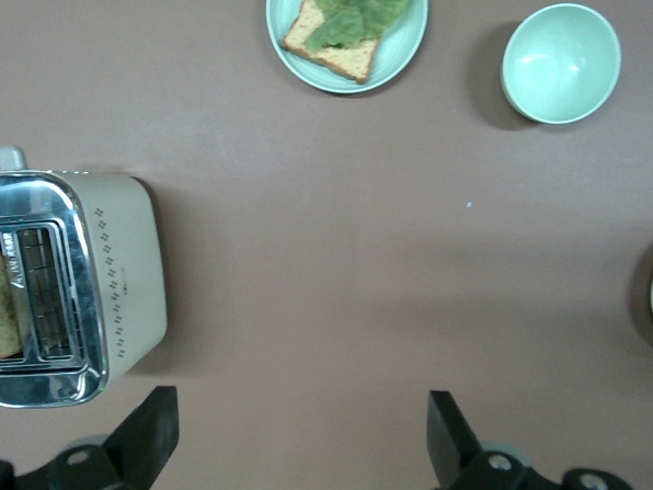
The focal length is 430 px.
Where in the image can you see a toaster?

69,280

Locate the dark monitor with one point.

This photo doesn't show any dark monitor.

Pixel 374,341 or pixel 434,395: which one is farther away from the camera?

pixel 374,341

